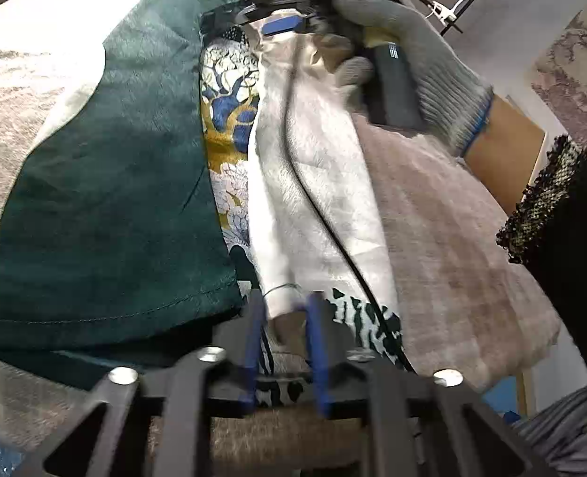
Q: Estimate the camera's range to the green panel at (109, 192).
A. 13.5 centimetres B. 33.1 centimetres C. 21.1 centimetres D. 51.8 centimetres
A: A. 13.5 centimetres
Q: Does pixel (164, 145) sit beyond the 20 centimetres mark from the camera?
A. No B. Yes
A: A. No
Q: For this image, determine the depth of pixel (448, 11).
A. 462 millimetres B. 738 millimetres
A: B. 738 millimetres
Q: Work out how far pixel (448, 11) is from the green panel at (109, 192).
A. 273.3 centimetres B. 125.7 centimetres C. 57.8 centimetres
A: B. 125.7 centimetres
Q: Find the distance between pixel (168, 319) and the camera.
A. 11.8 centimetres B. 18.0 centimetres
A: A. 11.8 centimetres
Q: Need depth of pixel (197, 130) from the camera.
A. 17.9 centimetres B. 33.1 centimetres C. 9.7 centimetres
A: A. 17.9 centimetres
